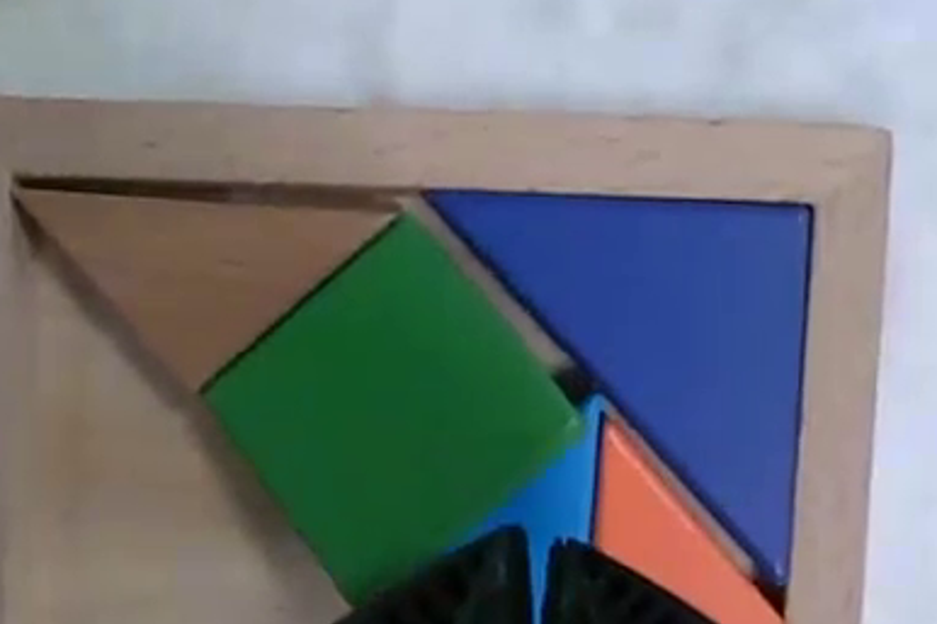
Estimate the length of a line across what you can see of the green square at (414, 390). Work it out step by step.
Actual span ≈ 3.7 cm
Opposite edges: (279, 505), (503, 316)
Span in pixels = √((503 − 279)² + (505 − 316)²) = 293 px
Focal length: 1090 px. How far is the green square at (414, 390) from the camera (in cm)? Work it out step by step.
Depth = focal length × actual span ÷ span in pixels = 1090 × 3.7 ÷ 293 = 13.8 cm
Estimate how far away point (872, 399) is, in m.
0.14
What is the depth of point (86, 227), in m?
0.14
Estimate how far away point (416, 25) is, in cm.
14.5
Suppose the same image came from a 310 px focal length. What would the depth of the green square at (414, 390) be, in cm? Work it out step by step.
Depth = focal length × actual span ÷ span in pixels = 310 × 3.7 ÷ 293 = 3.9 cm
